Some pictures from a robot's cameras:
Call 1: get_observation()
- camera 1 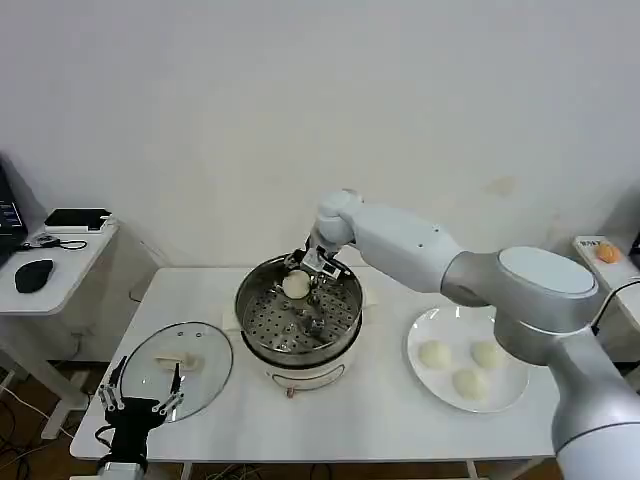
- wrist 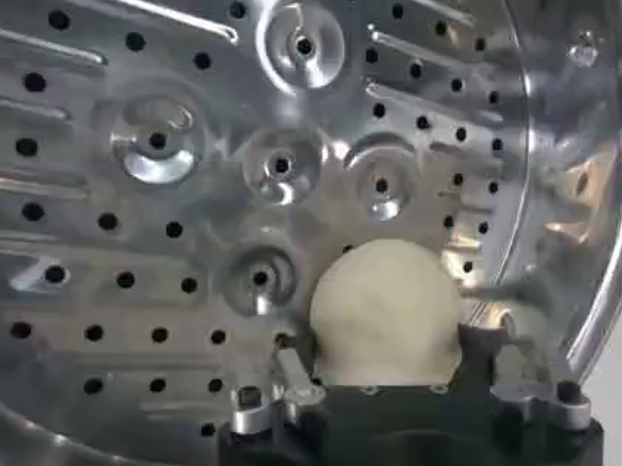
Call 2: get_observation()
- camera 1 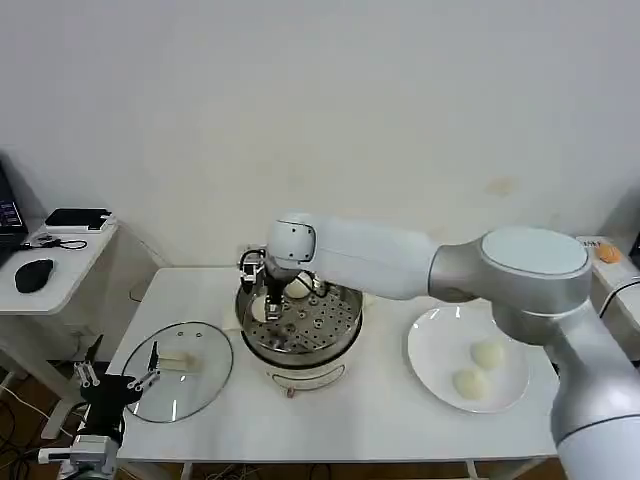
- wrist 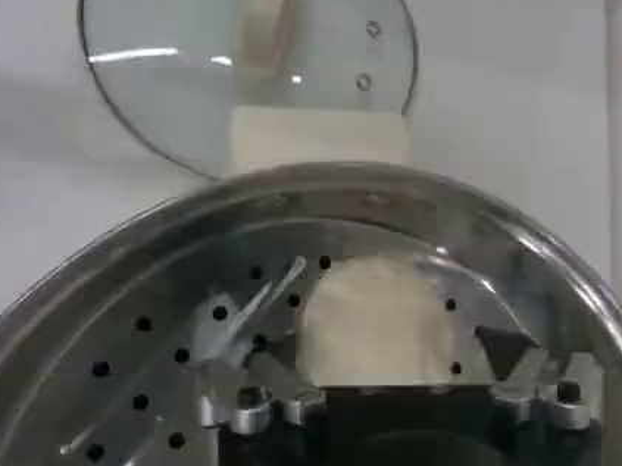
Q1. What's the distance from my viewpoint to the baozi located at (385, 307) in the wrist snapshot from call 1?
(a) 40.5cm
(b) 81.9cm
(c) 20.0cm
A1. (c)

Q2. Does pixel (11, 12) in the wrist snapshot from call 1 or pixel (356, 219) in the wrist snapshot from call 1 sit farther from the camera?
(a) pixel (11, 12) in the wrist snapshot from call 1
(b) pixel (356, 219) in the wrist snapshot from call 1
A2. (b)

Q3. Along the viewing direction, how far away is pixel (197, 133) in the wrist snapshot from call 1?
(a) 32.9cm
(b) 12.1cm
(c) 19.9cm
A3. (c)

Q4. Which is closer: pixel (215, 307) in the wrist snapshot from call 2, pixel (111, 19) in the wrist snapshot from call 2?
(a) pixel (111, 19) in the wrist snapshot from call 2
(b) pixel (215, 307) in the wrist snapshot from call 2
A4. (b)

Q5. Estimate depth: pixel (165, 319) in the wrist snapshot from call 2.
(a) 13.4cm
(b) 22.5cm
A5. (b)

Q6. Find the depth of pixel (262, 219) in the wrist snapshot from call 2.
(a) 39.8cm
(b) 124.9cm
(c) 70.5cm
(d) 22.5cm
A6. (d)

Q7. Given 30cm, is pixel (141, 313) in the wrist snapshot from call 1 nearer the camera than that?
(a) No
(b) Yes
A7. (b)

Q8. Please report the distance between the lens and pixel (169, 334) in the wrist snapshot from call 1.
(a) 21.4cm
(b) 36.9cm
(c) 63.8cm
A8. (a)

